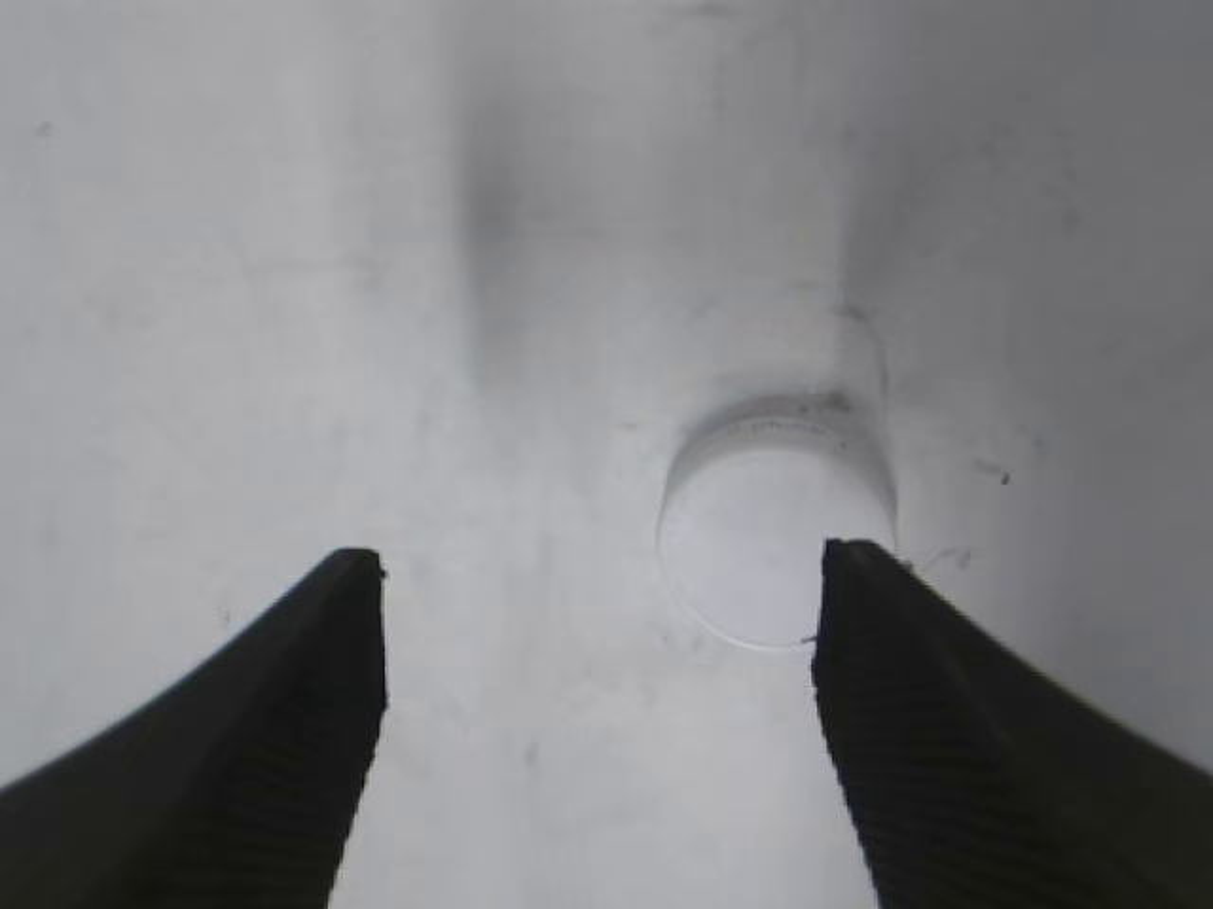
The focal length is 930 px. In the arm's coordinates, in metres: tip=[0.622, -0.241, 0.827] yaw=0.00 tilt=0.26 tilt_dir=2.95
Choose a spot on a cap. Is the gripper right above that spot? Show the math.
Cap: pixel (776, 529)
Where the gripper would land: (657, 485)
Error right in the image ≈ 0.020 m
Error up in the image ≈ -0.005 m
Image right, in the arm's axes = (cos(yaw), sin(yaw)) = (cos(0.00), sin(0.00)) = (1.000, 0.000)
Image up, in the arm's axes = (-sin(yaw), cos(yaw)) = (0.000, 1.000)
Move = error right × image right + error up × image up = 0.020 × (1.000, 0.000) + (-0.005) × (0.000, 1.000) = (0.020, -0.005) m
New position = tip + move = (0.622, -0.241) + (0.020, -0.005) = (0.642, -0.246) m
Distance to move = √(0.020² + (-0.005)²) = 0.021 m
Lined up (within 0.02 m)? 0.021 ≥ 0.02, so no
